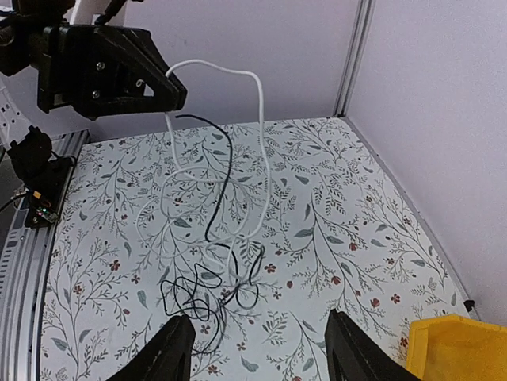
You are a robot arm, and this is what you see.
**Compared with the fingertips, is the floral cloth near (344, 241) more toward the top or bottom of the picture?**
The floral cloth near (344, 241) is nearer the top of the picture than the fingertips.

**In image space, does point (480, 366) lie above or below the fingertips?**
In the image, point (480, 366) is below the fingertips.

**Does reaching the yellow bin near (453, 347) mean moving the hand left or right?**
That's right.

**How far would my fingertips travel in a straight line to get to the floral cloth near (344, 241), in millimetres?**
384 millimetres in a straight line.

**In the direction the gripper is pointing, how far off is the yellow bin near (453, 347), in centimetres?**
9.9 centimetres or so.

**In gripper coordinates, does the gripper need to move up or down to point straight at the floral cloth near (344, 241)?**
Shift down.

